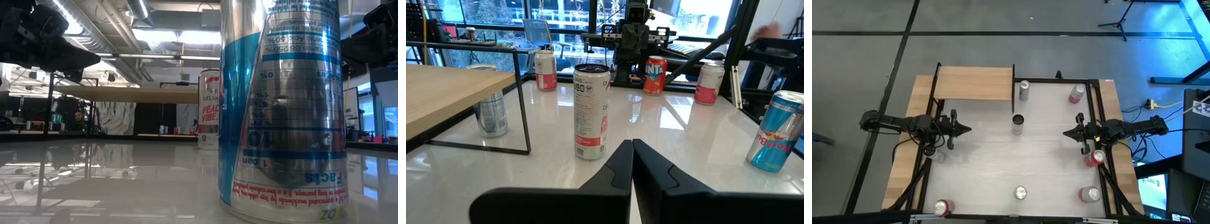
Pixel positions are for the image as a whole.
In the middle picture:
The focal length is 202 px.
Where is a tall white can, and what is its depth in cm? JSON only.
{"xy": [591, 112], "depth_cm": 30.8}
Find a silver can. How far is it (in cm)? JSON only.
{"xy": [490, 117], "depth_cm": 38.3}
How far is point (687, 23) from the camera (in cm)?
314.4
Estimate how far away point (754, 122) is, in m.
0.553
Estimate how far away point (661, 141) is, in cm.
43.8
